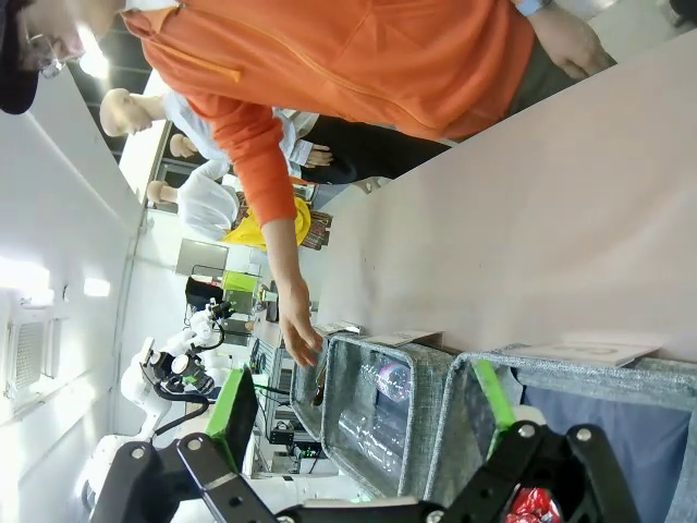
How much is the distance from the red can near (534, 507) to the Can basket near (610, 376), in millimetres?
~164 mm.
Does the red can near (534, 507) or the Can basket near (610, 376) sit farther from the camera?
The red can.
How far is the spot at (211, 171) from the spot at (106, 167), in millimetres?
~1803 mm.
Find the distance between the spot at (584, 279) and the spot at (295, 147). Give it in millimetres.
~993 mm.
